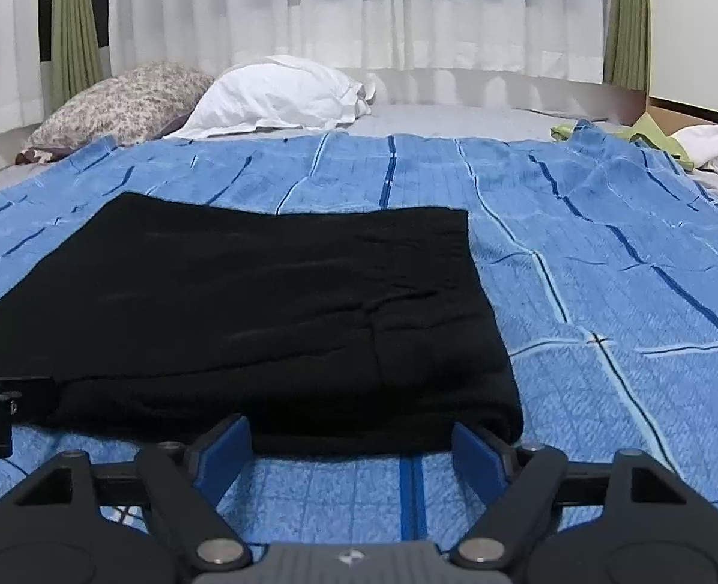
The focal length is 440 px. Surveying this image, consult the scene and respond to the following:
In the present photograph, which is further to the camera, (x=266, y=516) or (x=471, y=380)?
(x=471, y=380)

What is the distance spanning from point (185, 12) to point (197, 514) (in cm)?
192.3

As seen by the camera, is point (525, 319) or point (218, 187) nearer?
point (525, 319)

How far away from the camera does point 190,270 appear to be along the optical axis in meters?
0.258

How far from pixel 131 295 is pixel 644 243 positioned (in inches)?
15.85

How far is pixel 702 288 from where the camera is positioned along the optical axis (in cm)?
26.3

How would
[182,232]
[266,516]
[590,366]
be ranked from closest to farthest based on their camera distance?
[266,516], [590,366], [182,232]

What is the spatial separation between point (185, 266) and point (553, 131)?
0.885 meters

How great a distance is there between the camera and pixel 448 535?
0.133 meters

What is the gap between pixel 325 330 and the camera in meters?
0.184

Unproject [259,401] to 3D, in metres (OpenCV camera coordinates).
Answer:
(-0.037, 0.040, 0.160)

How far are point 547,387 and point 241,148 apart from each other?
2.179 ft

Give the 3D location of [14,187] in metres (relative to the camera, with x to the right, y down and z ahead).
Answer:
(-0.613, -0.194, 0.611)

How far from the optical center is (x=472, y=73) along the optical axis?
1537 millimetres

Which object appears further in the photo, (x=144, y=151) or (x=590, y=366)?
(x=144, y=151)

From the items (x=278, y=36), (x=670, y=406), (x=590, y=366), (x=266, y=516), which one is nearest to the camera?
(x=266, y=516)

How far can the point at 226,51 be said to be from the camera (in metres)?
1.530

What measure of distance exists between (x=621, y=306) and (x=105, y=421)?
11.43 inches

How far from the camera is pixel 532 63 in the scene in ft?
4.738

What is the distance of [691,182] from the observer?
511 millimetres

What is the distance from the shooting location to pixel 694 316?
0.758 ft

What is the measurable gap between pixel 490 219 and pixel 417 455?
0.921ft

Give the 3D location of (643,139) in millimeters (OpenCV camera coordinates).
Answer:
(522, -286, 673)
